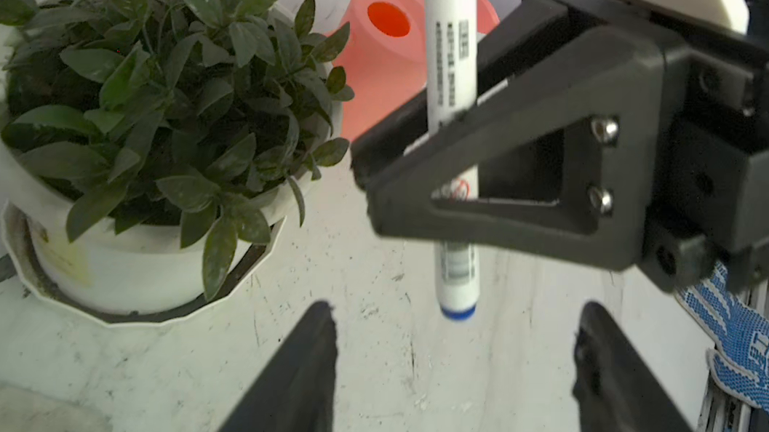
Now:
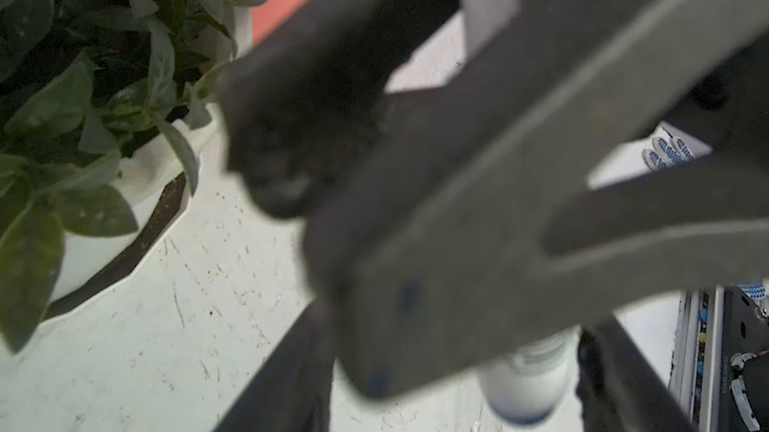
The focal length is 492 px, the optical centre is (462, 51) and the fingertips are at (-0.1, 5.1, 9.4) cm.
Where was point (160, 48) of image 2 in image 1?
[293, 126]
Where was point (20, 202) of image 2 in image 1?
[213, 213]
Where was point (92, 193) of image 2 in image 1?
[249, 214]
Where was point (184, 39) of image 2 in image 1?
[301, 121]
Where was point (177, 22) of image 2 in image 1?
[298, 109]
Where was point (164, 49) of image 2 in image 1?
[294, 127]
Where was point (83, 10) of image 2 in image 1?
[243, 97]
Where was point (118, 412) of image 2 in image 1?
[206, 405]
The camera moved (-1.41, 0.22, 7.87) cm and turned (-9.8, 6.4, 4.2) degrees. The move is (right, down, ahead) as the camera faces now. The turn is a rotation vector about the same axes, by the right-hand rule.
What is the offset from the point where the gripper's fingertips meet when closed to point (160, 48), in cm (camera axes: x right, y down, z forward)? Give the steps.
Same point in image 1: (293, 126)
Lens distortion: small
Without the rotation = (293, 126) rotated by (9.8, -6.4, -4.2) degrees = (235, 57)
Disparity in x = 235 - 160 = 75 px
Pixels from centre = 235 - 462 = -227 px
Depth = (focal length × move right - pixels from centre × move ahead) / disparity = (492 × (-1.41) - (-227) × 7.87) / 75 = (-693.72 - (-1786.49)) / 75 = 1092.77 / 75 = 14.6 cm
Right of the camera = (x - centre x) × depth / focal length = (160 - 462) × 14.6 / 492 = -9.0 cm
Down from the camera = (y - centre y) × depth / focal length = (48 - 51) × 14.6 / 492 = -0.1 cm
Offset = (right, down, depth) - fingertips = (-9.0, -0.1, 14.6) - (-0.1, 5.1, 9.4) = (-8.9, -5.2, 5.2) cm
Would the fingertips close on that exact spot? no
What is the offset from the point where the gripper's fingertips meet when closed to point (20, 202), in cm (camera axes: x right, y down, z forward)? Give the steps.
Same point in image 1: (213, 213)
Lens distortion: small
Without the rotation = (213, 213) rotated by (9.8, -6.4, -4.2) degrees = (163, 151)
Disparity in x = 163 - 20 = 143 px
Pixels from centre = 163 - 462 = -299 px
Depth = (focal length × move right - pixels from centre × move ahead) / disparity = (492 × (-1.41) - (-299) × 7.87) / 143 = (-693.72 - (-2353.13)) / 143 = 1659.41 / 143 = 11.6 cm
Right of the camera ≈ -10.4 cm
Down from the camera ≈ 3.3 cm
Offset = (right, down, depth) - fingertips = (-10.4, 3.3, 11.6) - (-0.1, 5.1, 9.4) = (-10.3, -1.8, 2.2) cm
Would the fingertips close on that exact spot? no
